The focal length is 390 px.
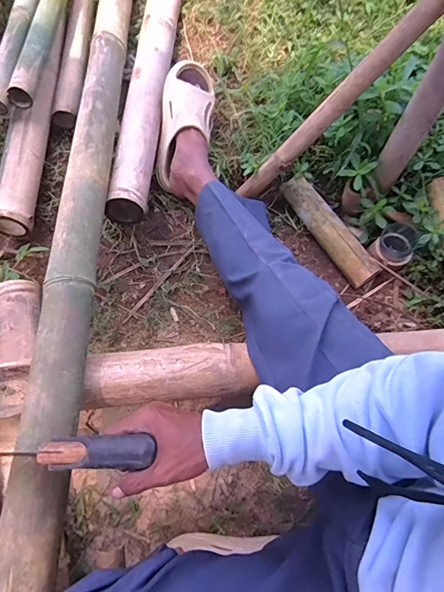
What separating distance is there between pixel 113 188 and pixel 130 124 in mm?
155

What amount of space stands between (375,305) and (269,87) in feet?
1.74

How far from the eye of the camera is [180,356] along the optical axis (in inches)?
25.31

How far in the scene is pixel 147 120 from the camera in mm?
804

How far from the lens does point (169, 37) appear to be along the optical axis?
2.945ft

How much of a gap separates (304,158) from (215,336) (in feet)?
1.46

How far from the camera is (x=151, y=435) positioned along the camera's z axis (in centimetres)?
38.4

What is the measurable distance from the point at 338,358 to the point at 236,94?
0.67 m

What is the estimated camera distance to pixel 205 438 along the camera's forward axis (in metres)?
0.39

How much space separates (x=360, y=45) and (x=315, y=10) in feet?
0.46

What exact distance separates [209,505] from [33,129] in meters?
0.83

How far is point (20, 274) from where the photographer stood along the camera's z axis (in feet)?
2.65

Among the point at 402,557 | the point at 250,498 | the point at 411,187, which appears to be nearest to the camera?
the point at 402,557

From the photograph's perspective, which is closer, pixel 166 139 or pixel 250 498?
pixel 250 498

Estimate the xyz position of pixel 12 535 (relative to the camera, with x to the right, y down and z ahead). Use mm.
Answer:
(-241, 275, 445)

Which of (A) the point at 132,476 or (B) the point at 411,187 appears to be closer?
(A) the point at 132,476

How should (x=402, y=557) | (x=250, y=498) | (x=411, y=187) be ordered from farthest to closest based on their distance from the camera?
1. (x=411, y=187)
2. (x=250, y=498)
3. (x=402, y=557)

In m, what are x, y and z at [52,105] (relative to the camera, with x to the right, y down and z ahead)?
(-0.373, -0.419, 0.851)

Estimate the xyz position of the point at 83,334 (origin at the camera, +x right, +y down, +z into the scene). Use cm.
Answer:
(-20.8, 5.8, 58.2)

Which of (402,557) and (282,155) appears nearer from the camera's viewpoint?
(402,557)

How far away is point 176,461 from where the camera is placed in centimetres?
37.6

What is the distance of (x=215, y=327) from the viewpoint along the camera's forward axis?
0.80m

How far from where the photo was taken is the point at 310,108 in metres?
0.86
